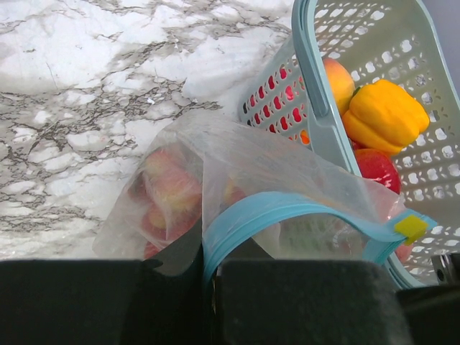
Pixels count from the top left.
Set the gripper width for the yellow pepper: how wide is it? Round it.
Roughly 8 cm.
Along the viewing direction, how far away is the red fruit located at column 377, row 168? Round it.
Roughly 30 cm.
